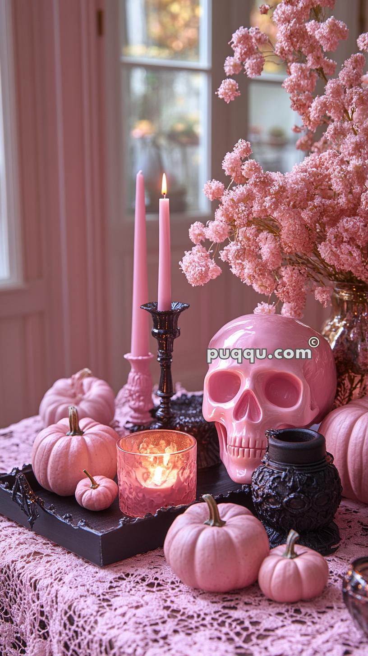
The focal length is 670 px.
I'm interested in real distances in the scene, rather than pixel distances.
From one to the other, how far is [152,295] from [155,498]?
1935 millimetres

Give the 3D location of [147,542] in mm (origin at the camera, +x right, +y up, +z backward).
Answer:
(-46, -270, -841)

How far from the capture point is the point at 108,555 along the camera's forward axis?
805 mm

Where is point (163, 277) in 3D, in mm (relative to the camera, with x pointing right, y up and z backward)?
(-30, 75, -997)

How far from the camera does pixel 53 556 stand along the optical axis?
33.3 inches

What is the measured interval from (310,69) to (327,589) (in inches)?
30.0

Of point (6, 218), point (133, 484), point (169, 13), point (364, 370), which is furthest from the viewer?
point (169, 13)

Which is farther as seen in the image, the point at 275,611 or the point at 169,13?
the point at 169,13

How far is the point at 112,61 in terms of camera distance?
2600 millimetres

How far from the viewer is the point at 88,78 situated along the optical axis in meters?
2.47

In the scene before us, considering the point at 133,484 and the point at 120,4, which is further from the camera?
the point at 120,4

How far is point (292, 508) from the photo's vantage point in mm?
796

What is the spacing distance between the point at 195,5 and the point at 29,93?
1.01 meters

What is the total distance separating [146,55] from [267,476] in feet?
7.89

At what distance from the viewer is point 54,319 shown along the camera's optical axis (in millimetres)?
2543

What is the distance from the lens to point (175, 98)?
9.69ft

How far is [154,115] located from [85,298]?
91 centimetres

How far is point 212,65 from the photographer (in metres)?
2.92

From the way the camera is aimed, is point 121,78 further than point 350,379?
Yes

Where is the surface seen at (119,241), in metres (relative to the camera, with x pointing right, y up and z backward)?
(-0.26, 0.35, -2.72)

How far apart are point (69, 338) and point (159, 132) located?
104cm

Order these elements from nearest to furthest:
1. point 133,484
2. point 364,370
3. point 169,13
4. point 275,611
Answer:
point 275,611 < point 133,484 < point 364,370 < point 169,13

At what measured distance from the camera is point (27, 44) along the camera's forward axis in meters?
2.29
